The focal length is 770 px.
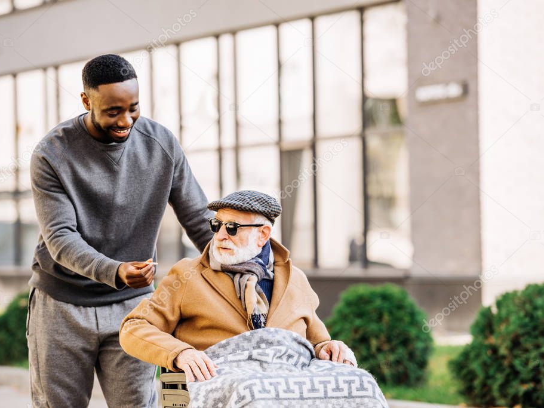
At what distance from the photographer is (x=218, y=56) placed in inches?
517

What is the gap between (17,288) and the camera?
16132 mm

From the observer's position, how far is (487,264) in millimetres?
10238

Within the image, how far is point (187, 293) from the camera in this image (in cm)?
296

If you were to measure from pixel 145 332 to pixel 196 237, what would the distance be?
2.38 ft

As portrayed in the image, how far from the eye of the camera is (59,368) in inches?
125

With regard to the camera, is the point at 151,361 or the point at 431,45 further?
the point at 431,45

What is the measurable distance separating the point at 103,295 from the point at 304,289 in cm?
85

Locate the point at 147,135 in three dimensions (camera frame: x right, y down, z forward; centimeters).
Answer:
(-54, -30, 330)

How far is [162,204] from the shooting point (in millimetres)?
3324

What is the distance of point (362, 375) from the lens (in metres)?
2.64

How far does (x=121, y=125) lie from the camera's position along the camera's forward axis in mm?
2936

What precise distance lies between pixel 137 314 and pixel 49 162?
700mm

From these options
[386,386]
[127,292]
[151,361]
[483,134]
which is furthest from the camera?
[483,134]

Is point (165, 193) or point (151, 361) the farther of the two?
point (165, 193)

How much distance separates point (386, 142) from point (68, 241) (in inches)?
350

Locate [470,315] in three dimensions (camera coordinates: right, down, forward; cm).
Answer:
(262, 147, 1010)

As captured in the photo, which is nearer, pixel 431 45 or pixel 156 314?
pixel 156 314

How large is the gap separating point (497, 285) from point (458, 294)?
52cm

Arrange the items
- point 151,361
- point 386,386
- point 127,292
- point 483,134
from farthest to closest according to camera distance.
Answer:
1. point 483,134
2. point 386,386
3. point 127,292
4. point 151,361

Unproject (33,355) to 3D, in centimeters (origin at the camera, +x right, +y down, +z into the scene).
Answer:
(-101, 64, 325)

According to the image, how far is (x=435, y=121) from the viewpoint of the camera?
421 inches

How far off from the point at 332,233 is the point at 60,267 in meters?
8.98
